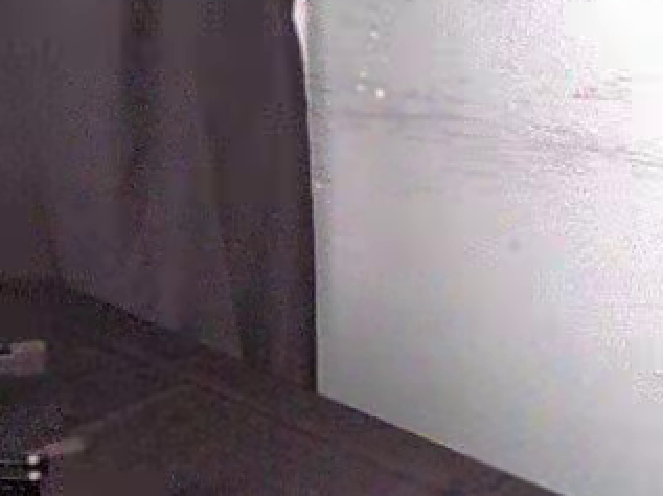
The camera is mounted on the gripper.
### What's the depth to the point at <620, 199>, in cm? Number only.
77.7

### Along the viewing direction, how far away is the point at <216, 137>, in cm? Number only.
93.8

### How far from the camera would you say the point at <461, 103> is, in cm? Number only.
84.9

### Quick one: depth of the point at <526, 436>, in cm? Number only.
90.3

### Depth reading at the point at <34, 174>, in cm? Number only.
87.0

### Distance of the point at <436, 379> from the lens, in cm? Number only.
95.7

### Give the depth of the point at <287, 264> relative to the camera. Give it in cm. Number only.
98.3

